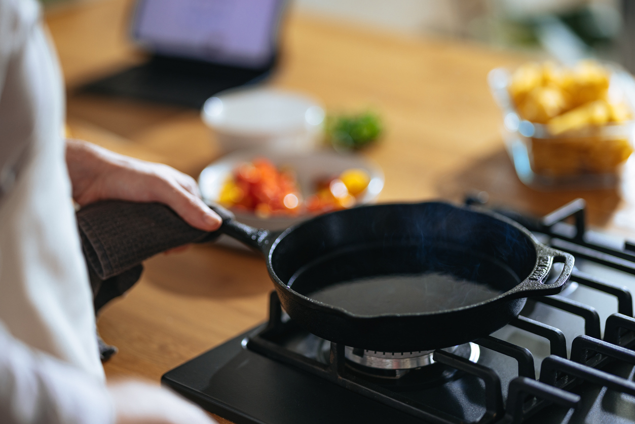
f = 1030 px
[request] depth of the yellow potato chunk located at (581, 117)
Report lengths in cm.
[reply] 121.0
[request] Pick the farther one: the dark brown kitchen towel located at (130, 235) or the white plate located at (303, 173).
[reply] white plate
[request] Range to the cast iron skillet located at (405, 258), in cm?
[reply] 97.0
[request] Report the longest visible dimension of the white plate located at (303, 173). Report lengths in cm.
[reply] 23.2
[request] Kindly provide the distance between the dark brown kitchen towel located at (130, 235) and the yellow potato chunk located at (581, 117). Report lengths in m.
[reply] 0.570
